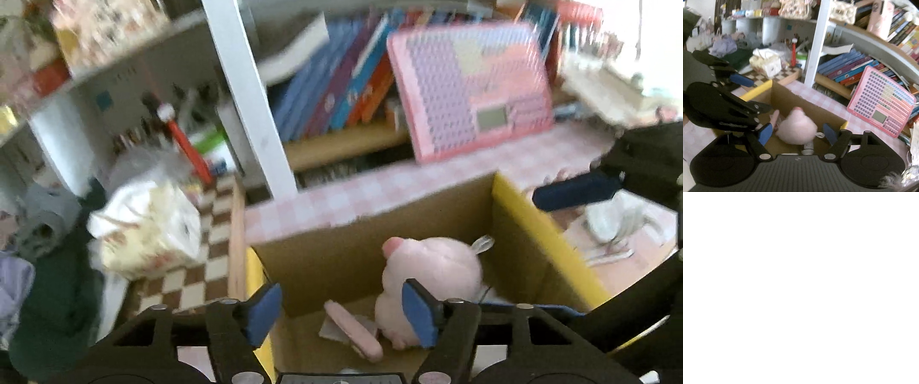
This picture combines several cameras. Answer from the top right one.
nearest pick (the plush toy located at 797,130, the box located at 801,101)	the plush toy
the point at 771,64 distance from lens	42 cm
the point at 876,94 depth value	37 cm
the point at 808,7 camera distance	35 cm
spatial distance the plush toy located at 797,130 to the box located at 801,101	8 cm
more remote of the point at 807,99 and the point at 781,20	the point at 781,20
additional distance the point at 821,5 beyond the point at 732,173	26 cm
point-to-point distance the point at 771,64–the point at 808,7	30 cm
